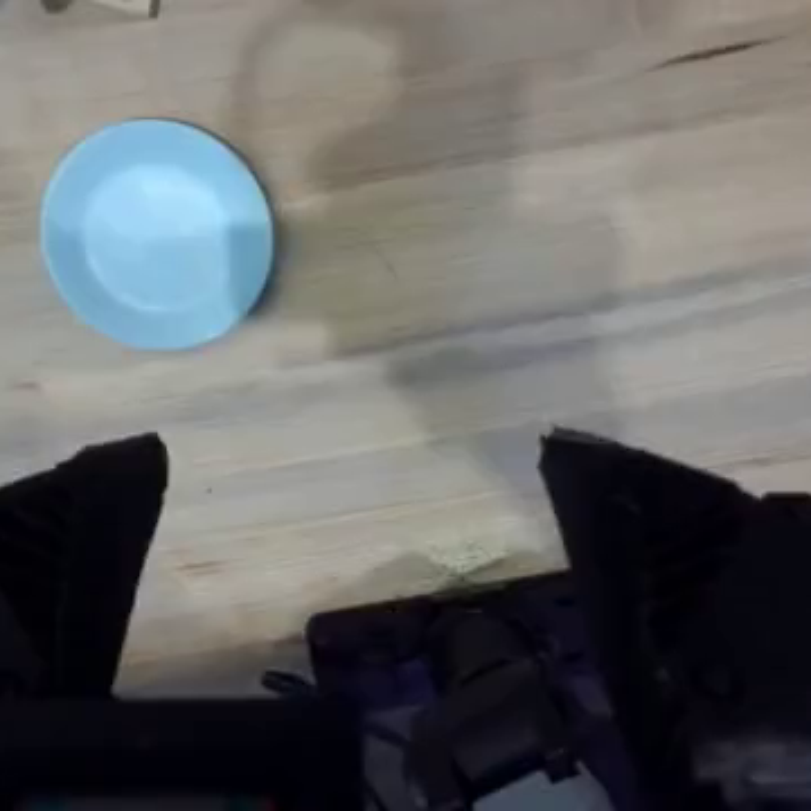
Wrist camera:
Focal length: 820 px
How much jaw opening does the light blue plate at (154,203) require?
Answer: Around 11.5 centimeters across.
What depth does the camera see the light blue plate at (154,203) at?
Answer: Its depth is about 41.1 centimeters.
